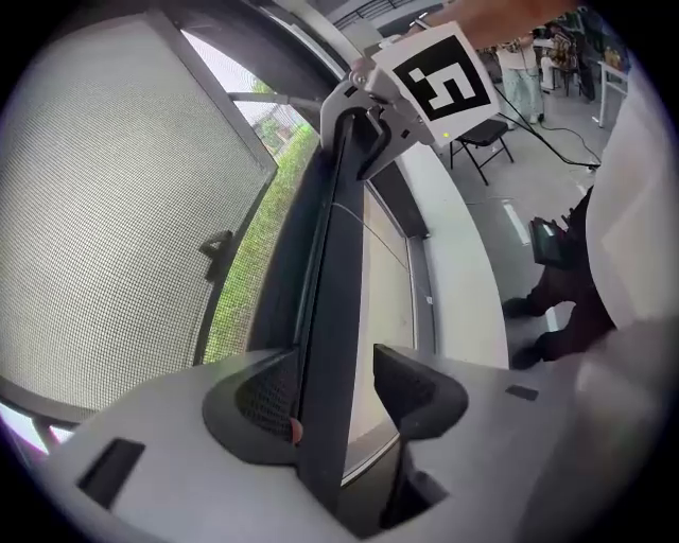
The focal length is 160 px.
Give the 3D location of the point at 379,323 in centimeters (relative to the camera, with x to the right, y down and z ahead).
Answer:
(20.5, 26.7, 75.5)

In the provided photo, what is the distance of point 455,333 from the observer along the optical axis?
55.8cm

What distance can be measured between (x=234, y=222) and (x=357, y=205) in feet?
1.127

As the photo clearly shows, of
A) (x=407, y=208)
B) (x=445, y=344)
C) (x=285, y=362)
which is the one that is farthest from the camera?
(x=407, y=208)

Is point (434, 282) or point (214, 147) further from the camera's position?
point (434, 282)

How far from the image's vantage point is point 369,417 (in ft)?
1.947

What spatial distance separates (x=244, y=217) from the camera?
1.294 ft

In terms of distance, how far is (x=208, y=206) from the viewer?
1.043ft

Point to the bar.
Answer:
(330, 318)

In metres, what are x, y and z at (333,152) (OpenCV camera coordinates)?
(-0.005, -0.149, 0.176)

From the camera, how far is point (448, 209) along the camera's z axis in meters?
0.800

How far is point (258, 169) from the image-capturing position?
448 millimetres

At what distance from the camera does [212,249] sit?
31.8 centimetres

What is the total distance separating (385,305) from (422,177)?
97.9cm

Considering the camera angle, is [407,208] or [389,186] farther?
[407,208]

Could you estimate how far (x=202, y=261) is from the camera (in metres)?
0.301

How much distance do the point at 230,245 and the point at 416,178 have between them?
49.55 inches

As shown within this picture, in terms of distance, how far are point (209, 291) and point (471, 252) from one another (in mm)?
1003
